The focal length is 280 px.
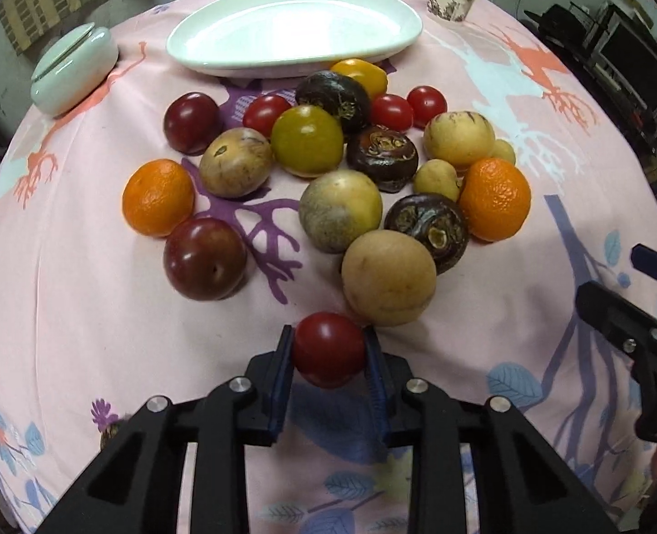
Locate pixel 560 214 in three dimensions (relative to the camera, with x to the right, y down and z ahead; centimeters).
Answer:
(17.8, -3.9, 15.6)

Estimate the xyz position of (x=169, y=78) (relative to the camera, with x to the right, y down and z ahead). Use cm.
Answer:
(-15.2, -17.8, 18.8)

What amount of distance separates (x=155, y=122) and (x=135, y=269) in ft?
0.39

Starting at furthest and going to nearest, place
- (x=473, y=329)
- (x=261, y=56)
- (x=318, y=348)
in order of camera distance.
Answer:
(x=261, y=56)
(x=473, y=329)
(x=318, y=348)

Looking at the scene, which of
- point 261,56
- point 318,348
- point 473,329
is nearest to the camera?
point 318,348

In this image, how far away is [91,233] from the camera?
14.2cm

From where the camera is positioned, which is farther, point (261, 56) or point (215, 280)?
point (261, 56)

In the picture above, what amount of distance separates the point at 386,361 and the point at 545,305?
12.4 cm

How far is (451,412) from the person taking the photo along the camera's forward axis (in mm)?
63

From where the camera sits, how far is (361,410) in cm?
12.0

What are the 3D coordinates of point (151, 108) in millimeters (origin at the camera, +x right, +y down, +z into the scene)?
(-151, -134, 175)

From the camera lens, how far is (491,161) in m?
0.12

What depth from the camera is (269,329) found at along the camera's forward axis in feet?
0.43

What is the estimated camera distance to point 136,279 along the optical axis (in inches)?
5.34

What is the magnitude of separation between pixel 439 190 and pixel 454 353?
0.282 feet

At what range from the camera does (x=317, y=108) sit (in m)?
0.13

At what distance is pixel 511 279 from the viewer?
0.14m

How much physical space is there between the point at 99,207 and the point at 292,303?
0.523 feet

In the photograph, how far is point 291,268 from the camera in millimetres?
134

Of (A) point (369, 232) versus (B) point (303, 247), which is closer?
(A) point (369, 232)

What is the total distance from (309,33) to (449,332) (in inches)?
11.36

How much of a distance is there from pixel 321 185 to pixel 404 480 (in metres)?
0.15
